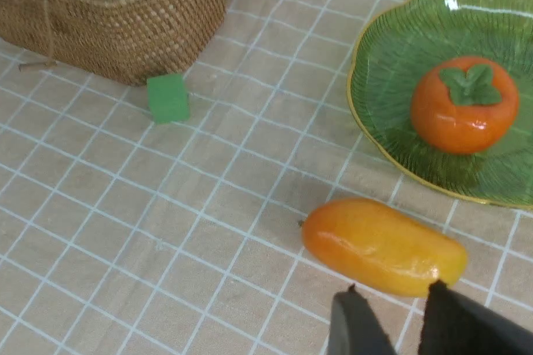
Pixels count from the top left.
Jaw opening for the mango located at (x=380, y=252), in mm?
62 mm.

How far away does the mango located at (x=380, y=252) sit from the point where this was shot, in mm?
394 mm.

